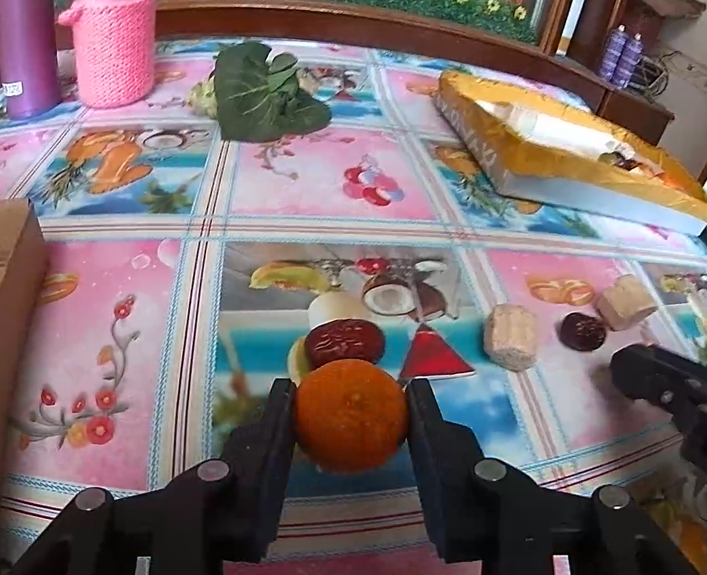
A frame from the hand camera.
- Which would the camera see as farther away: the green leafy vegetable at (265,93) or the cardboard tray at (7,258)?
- The green leafy vegetable
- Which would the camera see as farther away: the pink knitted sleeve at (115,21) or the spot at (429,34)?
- The spot at (429,34)
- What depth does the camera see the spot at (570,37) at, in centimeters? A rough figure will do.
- 125 cm
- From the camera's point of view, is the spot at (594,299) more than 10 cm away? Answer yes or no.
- Yes
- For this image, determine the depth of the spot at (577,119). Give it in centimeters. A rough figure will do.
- 44 cm
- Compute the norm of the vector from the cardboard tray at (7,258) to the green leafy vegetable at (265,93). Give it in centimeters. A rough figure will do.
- 22 cm
